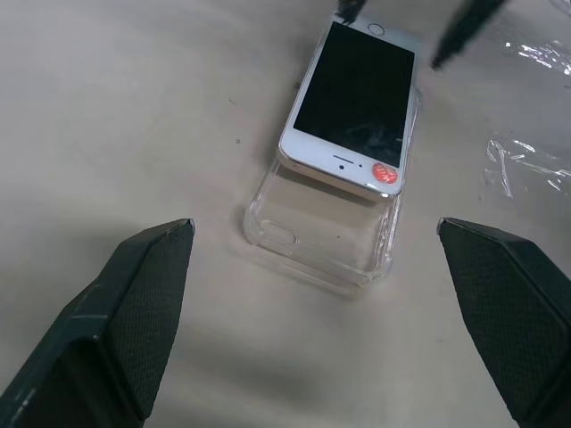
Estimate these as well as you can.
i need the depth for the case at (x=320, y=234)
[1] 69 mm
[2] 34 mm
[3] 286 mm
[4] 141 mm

[4] 141 mm

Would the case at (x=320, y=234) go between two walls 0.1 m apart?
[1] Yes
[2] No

[1] Yes

